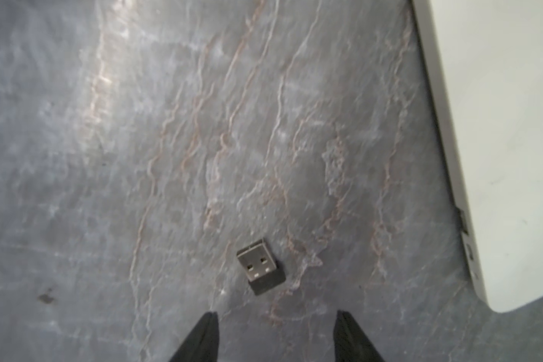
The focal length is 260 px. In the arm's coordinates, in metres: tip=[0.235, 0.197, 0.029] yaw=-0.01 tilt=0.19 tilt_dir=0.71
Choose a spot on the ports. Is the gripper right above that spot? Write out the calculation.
Ports: pixel (463, 220)
Going straight down, the gripper lands at: (269, 292)
Error right in the image: about 0.081 m
Error up in the image: about 0.031 m
Image right, in the arm's axes = (cos(yaw), sin(yaw)) = (cos(-0.01), sin(-0.01)) = (1.000, -0.010)
Image up, in the arm's axes = (-sin(yaw), cos(yaw)) = (0.010, 1.000)
Move = error right * image right + error up * image up = 0.081 * (1.000, -0.010) + 0.031 * (0.010, 1.000) = (0.081, 0.030) m
Target = tip + move = (0.235, 0.197) + (0.081, 0.030) = (0.316, 0.227) m
Length of the move = sqrt(0.081^2 + 0.030^2) = 0.086 m
Lined up (within 0.02 m)? 0.086 >= 0.02, so no
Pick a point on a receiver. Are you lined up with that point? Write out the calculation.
Receiver: pixel (261, 266)
Going straight down, the gripper lands at: (269, 292)
Error right in the image: about -0.003 m
Error up in the image: about 0.013 m
Image right, in the arm's axes = (cos(yaw), sin(yaw)) = (cos(-0.01), sin(-0.01)) = (1.000, -0.010)
Image up, in the arm's axes = (-sin(yaw), cos(yaw)) = (0.010, 1.000)
Move = error right * image right + error up * image up = -0.003 * (1.000, -0.010) + 0.013 * (0.010, 1.000) = (-0.003, 0.013) m
Target = tip + move = (0.235, 0.197) + (-0.003, 0.013) = (0.232, 0.210) m
Length of the move = sqrt((-0.003)^2 + 0.013^2) = 0.013 m
Lined up (within 0.02 m)? 0.013 < 0.02, so yes
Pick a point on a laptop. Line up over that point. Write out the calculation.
Laptop: pixel (539, 118)
Going straight down, the gripper lands at: (269, 292)
Error right in the image: about 0.091 m
Error up in the image: about 0.070 m
Image right, in the arm's axes = (cos(yaw), sin(yaw)) = (cos(-0.01), sin(-0.01)) = (1.000, -0.010)
Image up, in the arm's axes = (-sin(yaw), cos(yaw)) = (0.010, 1.000)
Move = error right * image right + error up * image up = 0.091 * (1.000, -0.010) + 0.070 * (0.010, 1.000) = (0.092, 0.069) m
Target = tip + move = (0.235, 0.197) + (0.092, 0.069) = (0.327, 0.266) m
Length of the move = sqrt(0.092^2 + 0.069^2) = 0.115 m
Lined up to begin with (within 0.02 m)? 0.115 >= 0.02, so no
